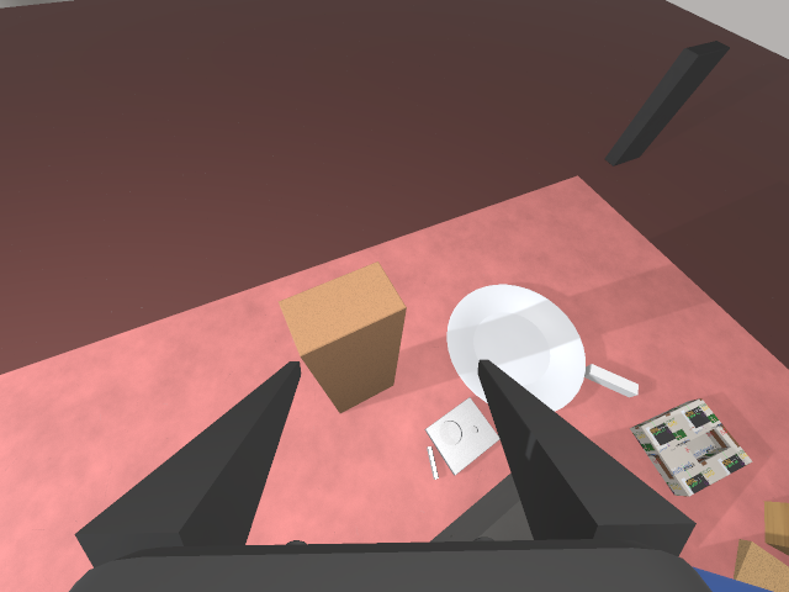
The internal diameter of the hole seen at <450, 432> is 0.03 metres.
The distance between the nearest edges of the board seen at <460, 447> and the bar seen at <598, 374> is 0.17 metres.
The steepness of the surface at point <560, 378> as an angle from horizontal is 21°.
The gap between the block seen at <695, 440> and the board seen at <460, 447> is 0.19 metres.
